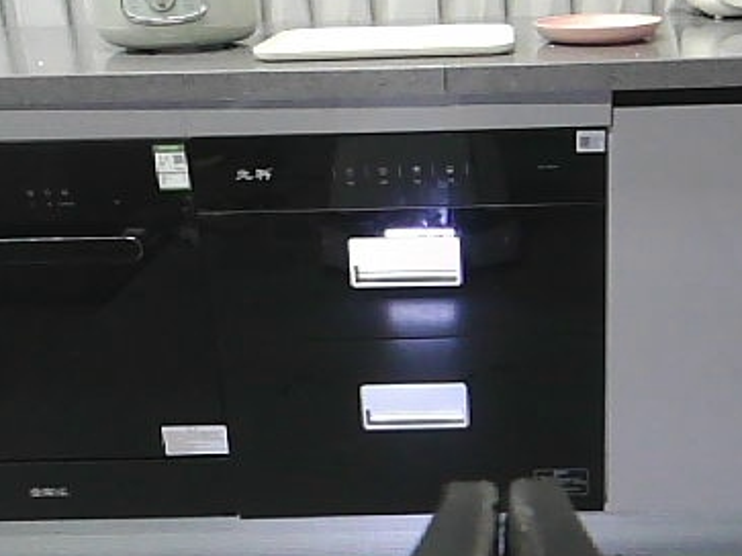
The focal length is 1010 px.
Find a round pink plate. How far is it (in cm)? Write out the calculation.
Location: (579, 29)
Edge pixels: (538, 28), (655, 28)
Size in the image = 655 - 538 = 117 px
Physical size ~ 17.4 cm
Distance from the camera = focal length * physical size / size in the image = 1010 * 17.4 / 117 = 150.2 cm
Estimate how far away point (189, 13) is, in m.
1.512
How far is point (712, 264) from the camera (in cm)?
147.3
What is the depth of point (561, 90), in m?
1.379
